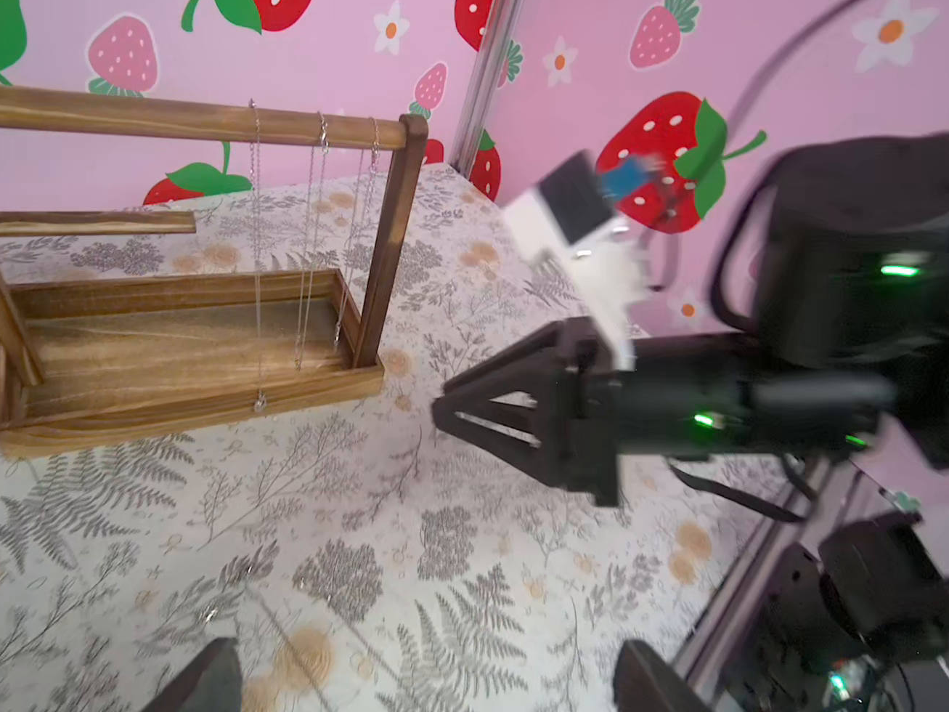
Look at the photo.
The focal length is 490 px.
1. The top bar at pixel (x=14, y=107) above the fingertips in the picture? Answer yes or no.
yes
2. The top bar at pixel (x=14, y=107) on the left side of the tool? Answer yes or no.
yes
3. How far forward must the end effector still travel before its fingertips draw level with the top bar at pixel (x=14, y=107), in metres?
0.195 metres
